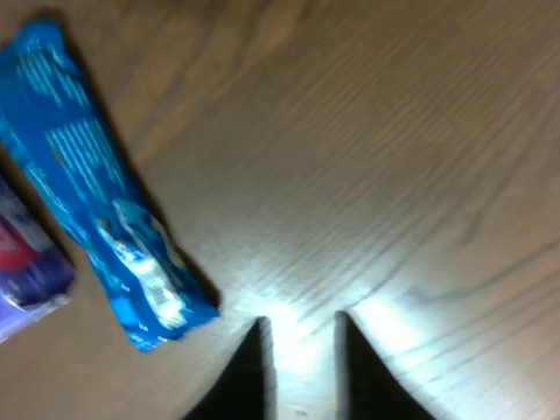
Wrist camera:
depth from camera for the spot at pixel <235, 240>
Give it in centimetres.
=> 24.7
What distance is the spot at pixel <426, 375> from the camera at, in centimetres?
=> 28.3
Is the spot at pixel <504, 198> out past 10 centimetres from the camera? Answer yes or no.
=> yes
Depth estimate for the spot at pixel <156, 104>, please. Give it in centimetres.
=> 22.4
